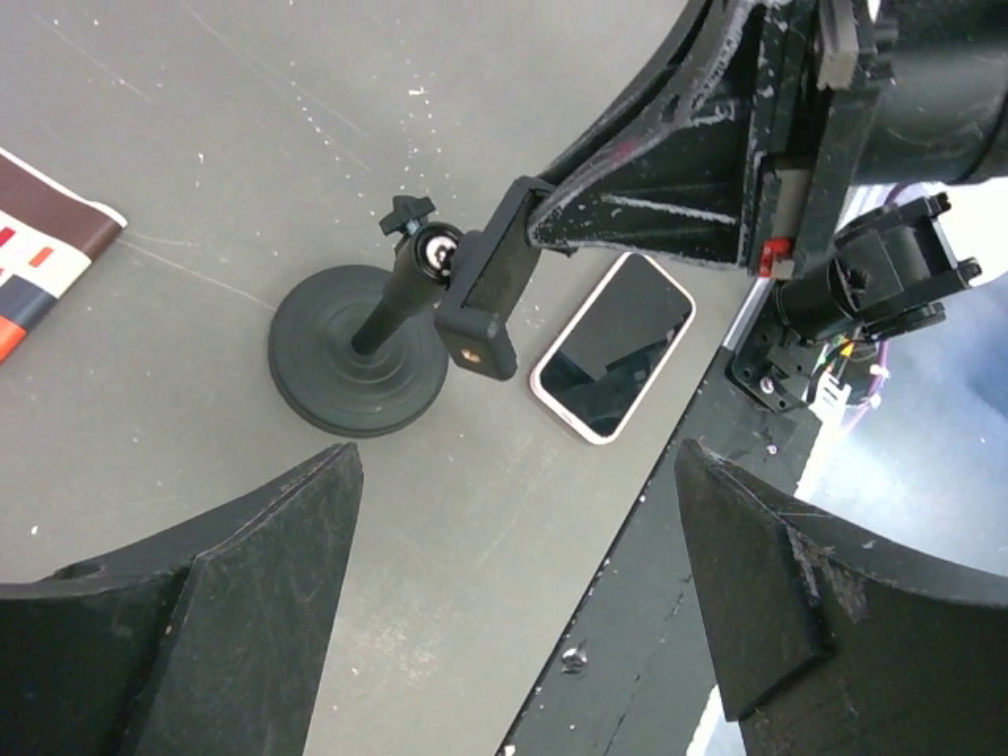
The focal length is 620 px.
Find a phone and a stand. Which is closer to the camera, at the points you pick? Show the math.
Phone: pixel (615, 345), depth ≈ 45.9 cm
Stand: pixel (356, 369), depth ≈ 38.1 cm
Depths: 38.1 < 45.9
Closer to the camera: stand
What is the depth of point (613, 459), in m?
0.45
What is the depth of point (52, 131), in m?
0.36
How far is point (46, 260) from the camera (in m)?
0.33
